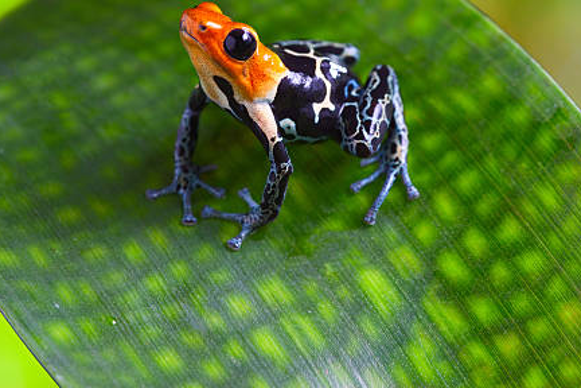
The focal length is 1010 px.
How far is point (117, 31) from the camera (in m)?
0.08
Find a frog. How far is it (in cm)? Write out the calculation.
Location: (284, 112)
Edges: (192, 93), (408, 139)
Size in the image = √((408 − 192)² + (139 − 93)²) = 221 px
True size ≈ 1.6 cm
Distance = focal length × true size / size in the image = 1010 × 1.6 / 221 = 7.3 cm
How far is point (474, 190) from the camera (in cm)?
6.7
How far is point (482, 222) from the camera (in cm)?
6.6
